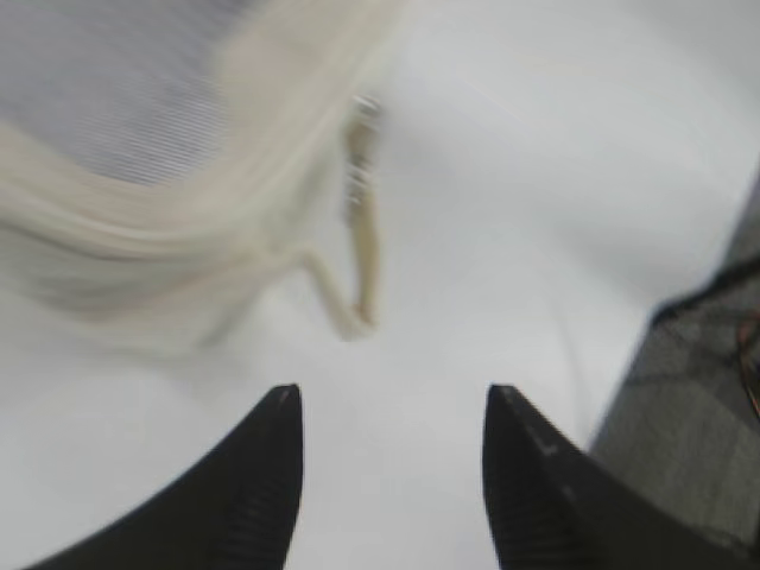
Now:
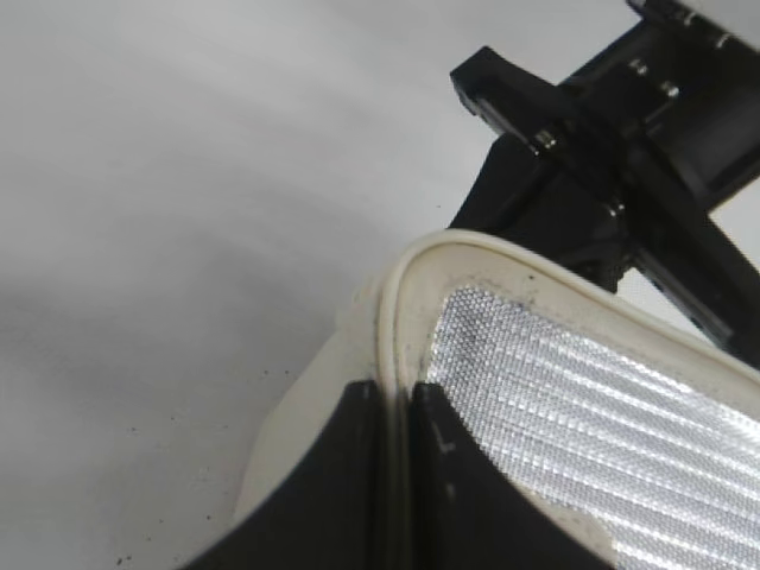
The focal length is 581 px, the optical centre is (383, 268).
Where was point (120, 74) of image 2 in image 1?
out of view
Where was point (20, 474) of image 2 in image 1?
out of view
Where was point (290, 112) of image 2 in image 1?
out of view
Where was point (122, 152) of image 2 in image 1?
out of view
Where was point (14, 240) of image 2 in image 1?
out of view
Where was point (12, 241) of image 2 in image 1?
out of view
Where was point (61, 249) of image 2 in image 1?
out of view
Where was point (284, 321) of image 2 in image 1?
out of view
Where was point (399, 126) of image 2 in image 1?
out of view
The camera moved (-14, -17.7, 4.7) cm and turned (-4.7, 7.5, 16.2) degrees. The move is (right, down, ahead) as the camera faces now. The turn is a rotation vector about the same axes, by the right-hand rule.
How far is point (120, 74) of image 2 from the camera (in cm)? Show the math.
Match in image 1: out of view, so can't triangulate
Depth by eye ~ 25.4 cm
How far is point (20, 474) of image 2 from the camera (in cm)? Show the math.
Match in image 1: out of view, so can't triangulate
Depth by eye ~ 19.8 cm
